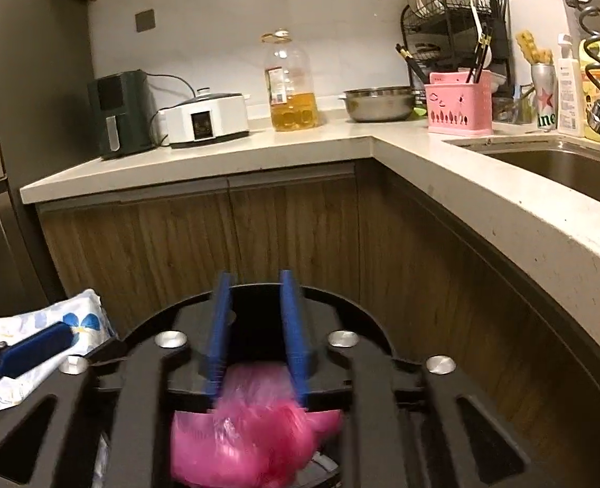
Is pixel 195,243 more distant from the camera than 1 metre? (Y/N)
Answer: N
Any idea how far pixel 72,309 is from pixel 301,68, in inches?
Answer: Best guess: 36.3 inches.
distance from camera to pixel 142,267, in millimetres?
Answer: I'd estimate 796 millimetres.
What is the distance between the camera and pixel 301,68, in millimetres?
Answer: Approximately 921 millimetres.
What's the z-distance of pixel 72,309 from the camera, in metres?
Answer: It's 0.418 metres away.
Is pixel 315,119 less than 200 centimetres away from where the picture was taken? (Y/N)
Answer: Y
